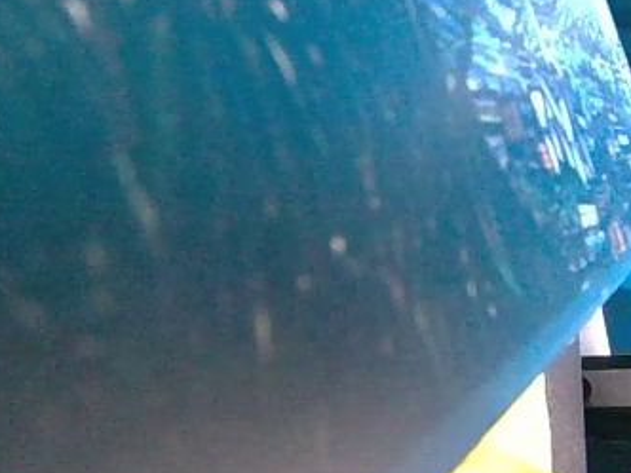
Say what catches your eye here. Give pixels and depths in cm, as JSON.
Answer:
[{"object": "tin box", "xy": [158, 171], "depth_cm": 4.6}]

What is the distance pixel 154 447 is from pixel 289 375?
0.037 ft

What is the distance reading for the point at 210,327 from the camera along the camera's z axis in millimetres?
48

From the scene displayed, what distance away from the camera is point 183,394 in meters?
0.046

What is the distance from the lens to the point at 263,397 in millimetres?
50

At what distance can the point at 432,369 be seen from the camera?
6.4 centimetres

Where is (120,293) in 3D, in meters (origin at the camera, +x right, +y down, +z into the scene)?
(-0.011, 0.003, 0.044)

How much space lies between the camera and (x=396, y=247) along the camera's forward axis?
6.2 centimetres

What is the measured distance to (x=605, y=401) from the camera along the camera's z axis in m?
0.169

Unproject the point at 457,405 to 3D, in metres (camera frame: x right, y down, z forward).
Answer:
(0.012, 0.015, 0.066)

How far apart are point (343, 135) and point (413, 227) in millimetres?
11

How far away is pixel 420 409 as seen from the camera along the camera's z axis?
2.45 inches

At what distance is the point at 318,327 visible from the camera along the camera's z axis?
5.5 cm

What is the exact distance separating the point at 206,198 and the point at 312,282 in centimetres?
1.1
